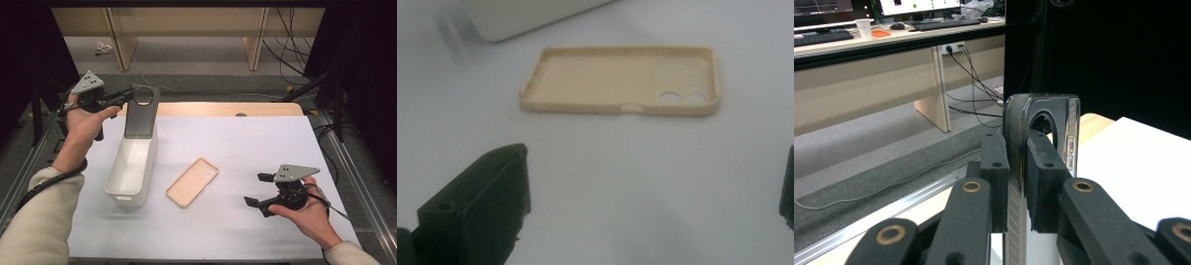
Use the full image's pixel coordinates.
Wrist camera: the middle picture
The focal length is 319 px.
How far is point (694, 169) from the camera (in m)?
0.219
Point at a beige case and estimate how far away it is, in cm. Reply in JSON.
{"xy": [624, 78], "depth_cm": 28.8}
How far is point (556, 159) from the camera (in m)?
0.236
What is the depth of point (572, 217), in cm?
20.4
